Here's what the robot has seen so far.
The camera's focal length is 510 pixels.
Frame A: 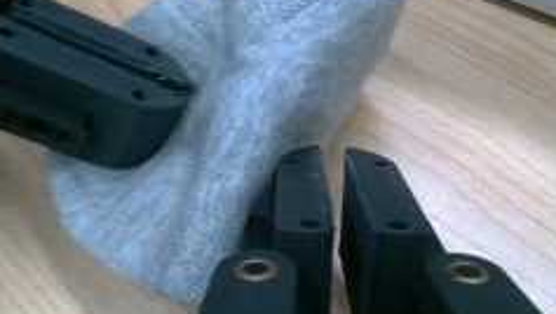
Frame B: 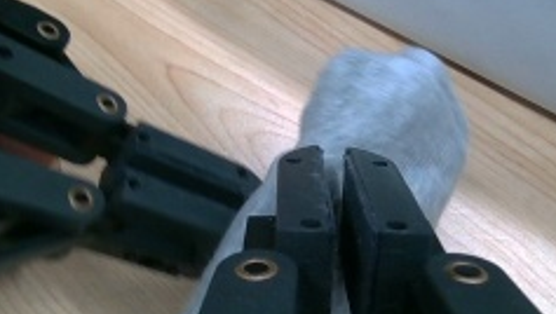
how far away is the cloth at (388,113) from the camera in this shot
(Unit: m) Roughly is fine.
0.10 meters.
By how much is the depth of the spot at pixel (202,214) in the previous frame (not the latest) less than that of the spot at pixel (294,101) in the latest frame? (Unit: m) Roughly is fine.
0.10 meters.
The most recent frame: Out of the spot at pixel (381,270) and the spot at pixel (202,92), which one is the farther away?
The spot at pixel (202,92).
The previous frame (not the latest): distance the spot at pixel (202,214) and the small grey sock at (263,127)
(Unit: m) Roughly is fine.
0.02 meters.
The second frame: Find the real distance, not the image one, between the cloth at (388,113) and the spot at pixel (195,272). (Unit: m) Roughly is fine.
0.07 meters.
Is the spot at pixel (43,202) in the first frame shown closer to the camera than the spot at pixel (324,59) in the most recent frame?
Yes.
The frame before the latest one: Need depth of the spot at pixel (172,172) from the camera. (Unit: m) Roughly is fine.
0.10 meters.
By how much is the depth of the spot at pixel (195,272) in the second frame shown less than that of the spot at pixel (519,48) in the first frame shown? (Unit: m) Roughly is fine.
0.02 meters.
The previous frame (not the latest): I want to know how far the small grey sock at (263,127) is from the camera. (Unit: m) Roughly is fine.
0.09 meters.
